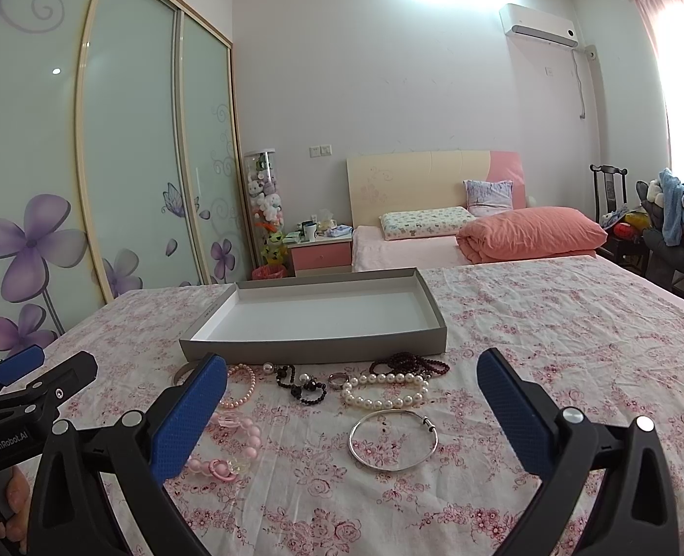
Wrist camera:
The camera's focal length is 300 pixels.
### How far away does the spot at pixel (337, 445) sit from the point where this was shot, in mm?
Around 221 mm

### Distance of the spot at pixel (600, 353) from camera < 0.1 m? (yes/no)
No

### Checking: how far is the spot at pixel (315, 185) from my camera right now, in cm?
Around 234.5 cm

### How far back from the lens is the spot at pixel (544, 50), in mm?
Around 1728 mm

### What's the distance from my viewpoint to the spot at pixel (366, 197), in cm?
Around 227.2 cm

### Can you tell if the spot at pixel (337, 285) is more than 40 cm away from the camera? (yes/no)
Yes

